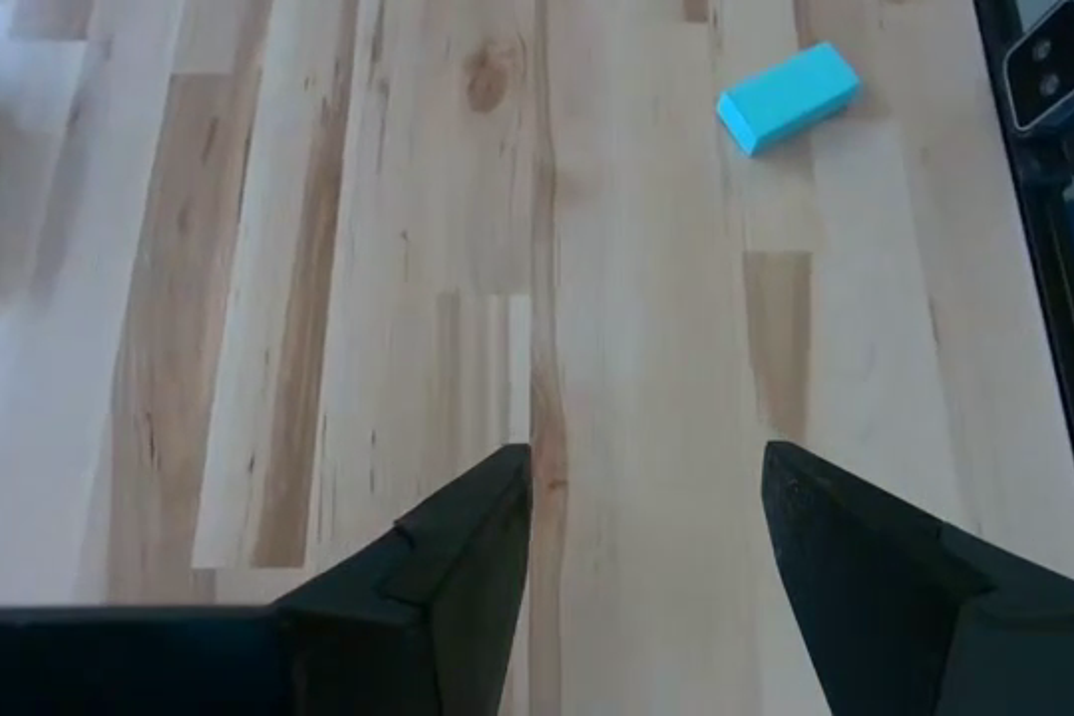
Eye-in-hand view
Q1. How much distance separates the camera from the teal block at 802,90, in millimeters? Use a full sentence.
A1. In camera coordinates, the teal block at 802,90 has a depth of 299 millimeters.

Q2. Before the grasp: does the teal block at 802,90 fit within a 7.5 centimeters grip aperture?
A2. yes

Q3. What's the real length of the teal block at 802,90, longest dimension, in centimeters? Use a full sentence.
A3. End to end, the teal block at 802,90 spans about 6.4 centimeters.

